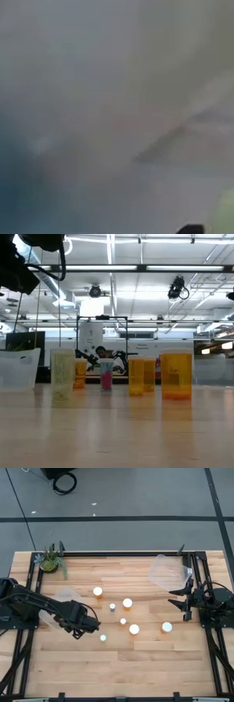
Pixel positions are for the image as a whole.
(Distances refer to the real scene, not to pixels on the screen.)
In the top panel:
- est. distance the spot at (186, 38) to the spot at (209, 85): 2.1 centimeters
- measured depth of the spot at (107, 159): 26.0 centimeters
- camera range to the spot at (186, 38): 21.5 centimeters
